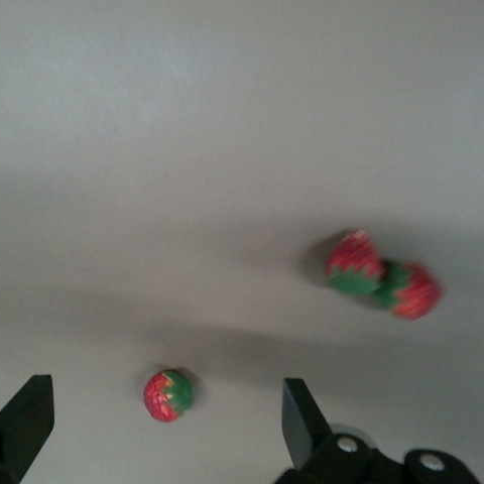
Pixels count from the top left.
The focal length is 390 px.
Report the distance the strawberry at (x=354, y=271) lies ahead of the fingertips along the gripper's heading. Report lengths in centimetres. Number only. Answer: 5.0
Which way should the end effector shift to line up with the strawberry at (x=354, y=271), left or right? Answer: right
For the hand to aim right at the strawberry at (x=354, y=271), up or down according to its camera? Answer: up
